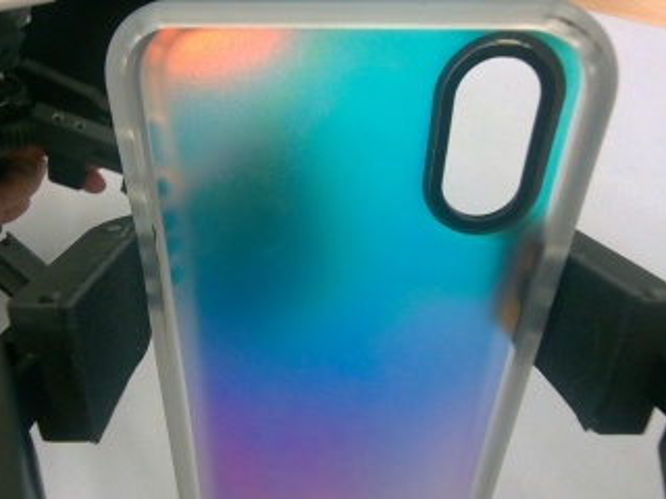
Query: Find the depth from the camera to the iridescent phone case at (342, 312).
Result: About 82 mm from the camera.
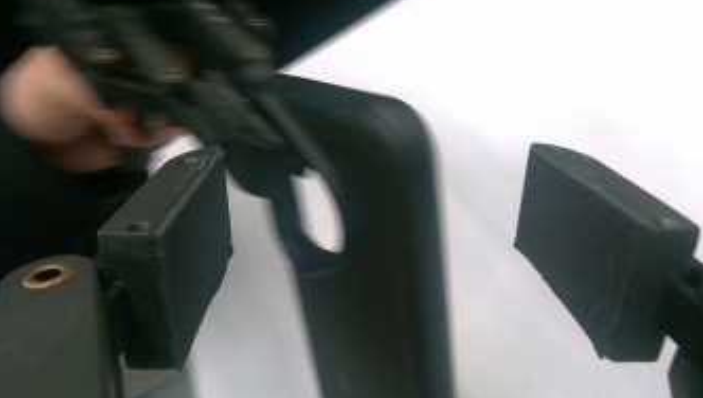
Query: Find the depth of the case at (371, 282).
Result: About 123 mm from the camera.
